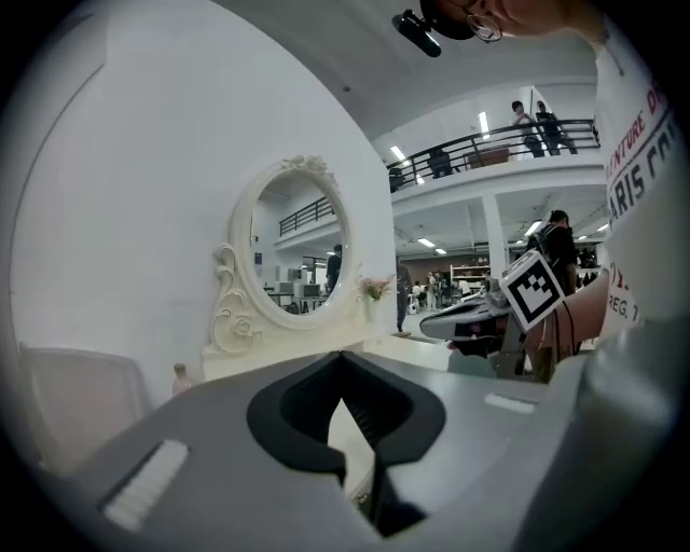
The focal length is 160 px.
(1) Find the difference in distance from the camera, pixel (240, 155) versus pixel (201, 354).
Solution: 9 cm
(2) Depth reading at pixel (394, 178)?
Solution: 318 cm
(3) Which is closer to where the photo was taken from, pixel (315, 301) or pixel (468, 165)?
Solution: pixel (315, 301)
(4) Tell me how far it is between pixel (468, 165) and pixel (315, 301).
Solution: 363 cm
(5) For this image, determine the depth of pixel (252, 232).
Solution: 47 cm
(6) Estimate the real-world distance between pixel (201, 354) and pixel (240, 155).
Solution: 65 cm
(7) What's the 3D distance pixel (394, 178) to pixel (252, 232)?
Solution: 364 cm
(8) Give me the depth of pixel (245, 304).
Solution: 44 cm
